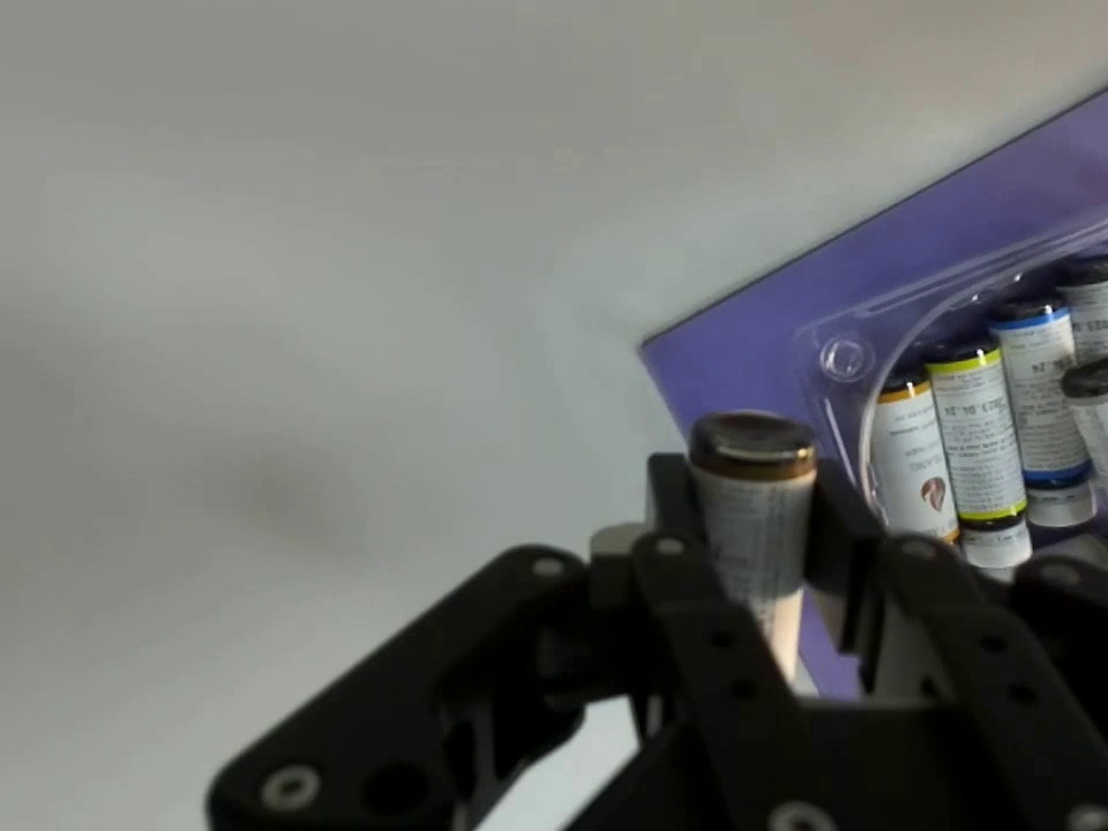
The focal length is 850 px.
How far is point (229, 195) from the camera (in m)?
0.287
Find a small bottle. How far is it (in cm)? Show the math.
Position in the image: (911, 474)
Edge pixels: (872, 466), (943, 452)
Span in the image = sqrt((943 - 872)^2 + (466 - 452)^2) = 72 px
Real span: about 2.4 cm
Depth = focal length * real span / span in the image = 850 * 2.4 / 72 = 28.3 cm
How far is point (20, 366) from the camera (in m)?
0.298
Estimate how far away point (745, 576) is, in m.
0.156
